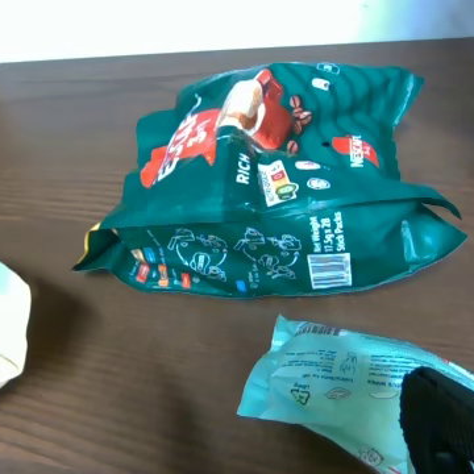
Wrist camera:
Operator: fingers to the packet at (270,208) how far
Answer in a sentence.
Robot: The separation between the fingertips and the packet at (270,208) measures 6.0 in.
